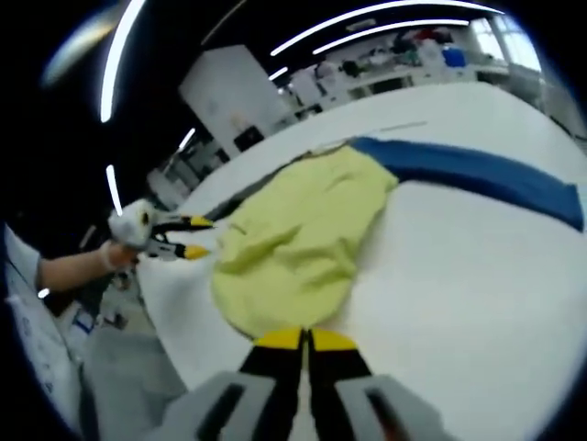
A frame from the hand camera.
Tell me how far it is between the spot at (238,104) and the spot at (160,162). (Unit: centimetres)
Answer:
354.7 centimetres
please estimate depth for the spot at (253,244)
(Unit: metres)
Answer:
0.252 metres
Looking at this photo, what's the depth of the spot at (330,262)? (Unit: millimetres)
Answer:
177 millimetres
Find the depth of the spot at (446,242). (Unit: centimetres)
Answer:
14.0 centimetres
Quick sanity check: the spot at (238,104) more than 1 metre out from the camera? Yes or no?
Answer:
Yes
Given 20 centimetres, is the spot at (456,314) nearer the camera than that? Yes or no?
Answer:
Yes
